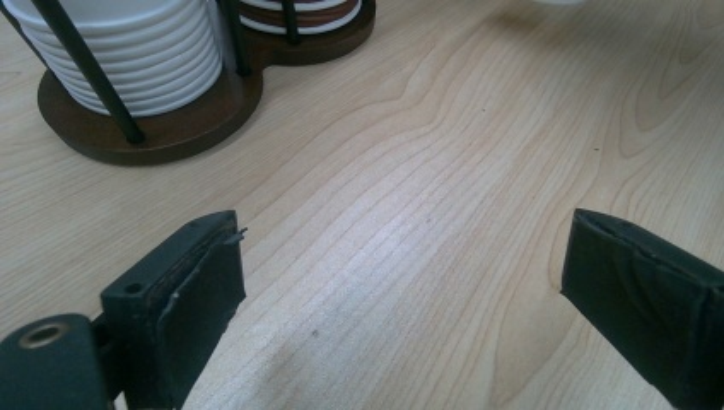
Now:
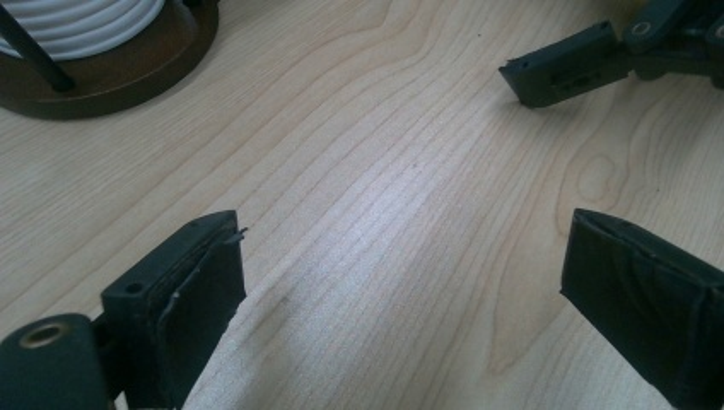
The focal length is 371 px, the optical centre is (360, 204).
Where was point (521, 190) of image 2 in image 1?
[519, 246]
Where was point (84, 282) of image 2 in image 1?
hidden
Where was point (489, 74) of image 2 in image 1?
[492, 144]
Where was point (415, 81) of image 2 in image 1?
[429, 147]
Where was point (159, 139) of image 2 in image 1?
[210, 186]
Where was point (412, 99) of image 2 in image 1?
[426, 163]
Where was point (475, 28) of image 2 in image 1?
[480, 104]
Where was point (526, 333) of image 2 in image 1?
[523, 372]
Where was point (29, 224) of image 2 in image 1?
[98, 255]
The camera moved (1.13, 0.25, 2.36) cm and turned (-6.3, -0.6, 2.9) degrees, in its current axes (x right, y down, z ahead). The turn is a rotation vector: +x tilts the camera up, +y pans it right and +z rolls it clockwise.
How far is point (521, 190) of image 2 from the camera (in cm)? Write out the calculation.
Same point in image 1: (519, 246)
Lens distortion: small
Corrected for the turn = (519, 246) rotated by (6.3, 0.6, -2.9) degrees = (524, 197)
Shift in y = 197 − 190 = 7 px, too small to triangulate
Depth by eye ≈ 14.1 cm
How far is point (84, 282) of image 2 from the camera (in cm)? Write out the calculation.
Same point in image 1: hidden, so can't triangulate
Depth by eye ≈ 11.9 cm
